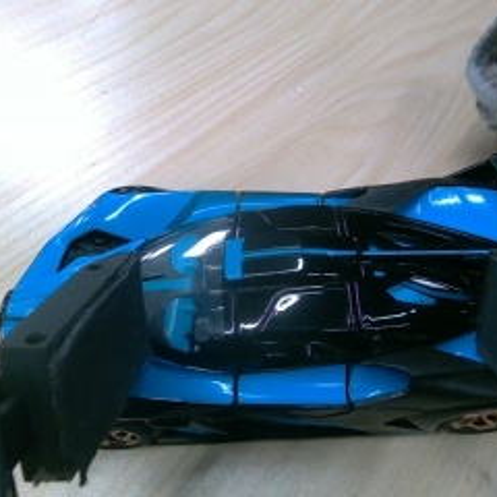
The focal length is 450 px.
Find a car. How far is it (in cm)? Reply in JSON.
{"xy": [309, 295], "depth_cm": 10.4}
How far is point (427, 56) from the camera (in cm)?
22.3
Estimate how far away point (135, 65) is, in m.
0.21
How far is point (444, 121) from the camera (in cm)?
19.4
